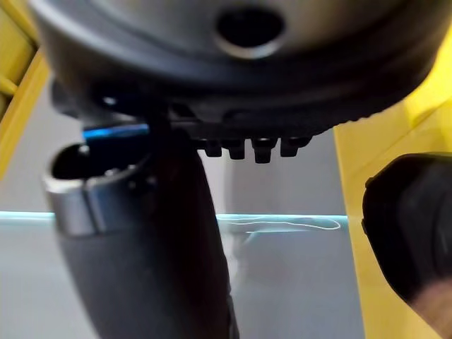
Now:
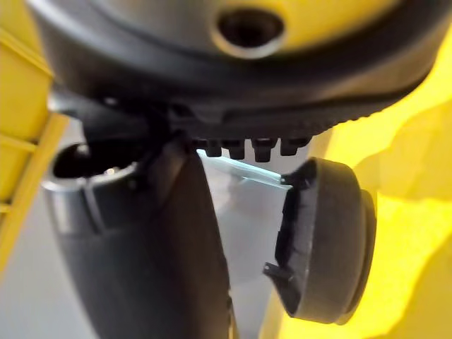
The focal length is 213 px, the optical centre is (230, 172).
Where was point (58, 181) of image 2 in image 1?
on the gripper
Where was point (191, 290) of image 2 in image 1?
on the gripper
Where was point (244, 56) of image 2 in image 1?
moved
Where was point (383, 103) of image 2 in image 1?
on the gripper
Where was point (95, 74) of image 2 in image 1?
on the gripper
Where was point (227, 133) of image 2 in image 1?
on the gripper
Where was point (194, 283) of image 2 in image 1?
on the gripper
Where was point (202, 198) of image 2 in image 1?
on the gripper
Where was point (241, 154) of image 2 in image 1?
on the gripper
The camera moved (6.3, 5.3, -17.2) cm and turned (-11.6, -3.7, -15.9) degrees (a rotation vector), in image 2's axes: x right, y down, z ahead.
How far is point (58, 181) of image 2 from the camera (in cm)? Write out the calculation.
Match in image 1: it moves with the camera, so can't triangulate
Depth ~ 4.5 cm
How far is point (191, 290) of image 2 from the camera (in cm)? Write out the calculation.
Match in image 1: it moves with the camera, so can't triangulate
Depth ~ 6.3 cm
